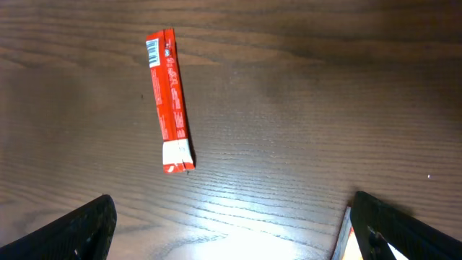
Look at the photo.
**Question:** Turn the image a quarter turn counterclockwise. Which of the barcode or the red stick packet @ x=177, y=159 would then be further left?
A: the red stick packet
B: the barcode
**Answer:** B

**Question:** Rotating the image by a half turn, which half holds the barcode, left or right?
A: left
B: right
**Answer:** B

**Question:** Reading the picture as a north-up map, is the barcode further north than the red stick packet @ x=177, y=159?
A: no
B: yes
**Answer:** B

